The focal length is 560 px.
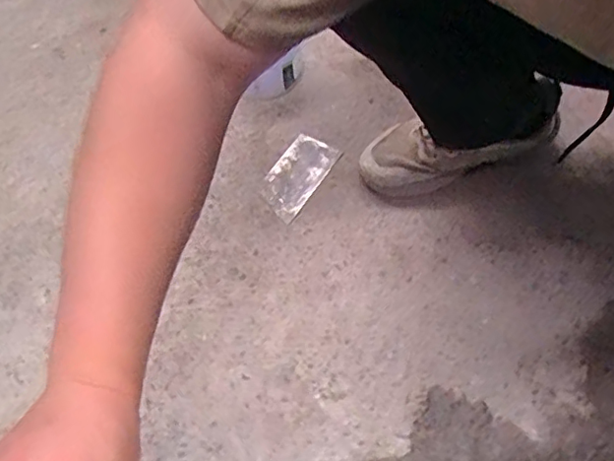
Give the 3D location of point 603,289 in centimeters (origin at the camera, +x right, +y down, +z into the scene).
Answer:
(36.5, 7.2, 68.6)

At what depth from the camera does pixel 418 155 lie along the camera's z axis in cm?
74.1

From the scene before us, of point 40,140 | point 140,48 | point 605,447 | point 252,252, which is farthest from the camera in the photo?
point 40,140

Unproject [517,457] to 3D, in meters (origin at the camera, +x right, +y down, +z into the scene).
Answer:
(0.224, 0.241, 0.594)

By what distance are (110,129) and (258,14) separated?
0.397 feet

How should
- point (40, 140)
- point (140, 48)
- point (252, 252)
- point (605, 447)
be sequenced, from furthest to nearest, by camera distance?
point (40, 140) → point (252, 252) → point (605, 447) → point (140, 48)

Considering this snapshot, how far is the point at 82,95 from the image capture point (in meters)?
0.938

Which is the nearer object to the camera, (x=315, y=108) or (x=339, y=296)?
(x=339, y=296)

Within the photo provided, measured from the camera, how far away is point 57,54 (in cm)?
100.3

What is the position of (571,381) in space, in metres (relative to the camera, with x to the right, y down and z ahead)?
(0.299, 0.171, 0.632)

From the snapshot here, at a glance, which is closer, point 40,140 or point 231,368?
point 231,368

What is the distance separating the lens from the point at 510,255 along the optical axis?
0.720 meters

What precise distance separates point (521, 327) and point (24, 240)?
0.669 m

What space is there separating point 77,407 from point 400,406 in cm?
40.1

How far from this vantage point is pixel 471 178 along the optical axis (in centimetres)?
76.9

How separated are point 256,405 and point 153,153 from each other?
369mm

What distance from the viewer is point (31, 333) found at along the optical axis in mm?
712

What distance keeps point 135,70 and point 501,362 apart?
1.681 ft

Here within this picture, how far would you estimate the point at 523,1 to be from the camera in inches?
10.56

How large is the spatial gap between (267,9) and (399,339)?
1.484 ft

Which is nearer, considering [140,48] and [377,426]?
[140,48]

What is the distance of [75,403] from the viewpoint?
0.326 meters

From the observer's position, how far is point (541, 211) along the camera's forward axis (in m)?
0.748
